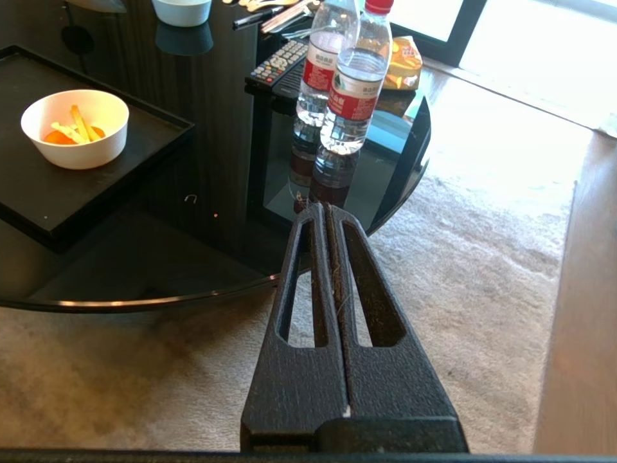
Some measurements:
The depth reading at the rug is 74 centimeters.
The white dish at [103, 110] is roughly 12 centimeters across.
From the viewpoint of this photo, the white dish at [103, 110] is 54 centimeters away.
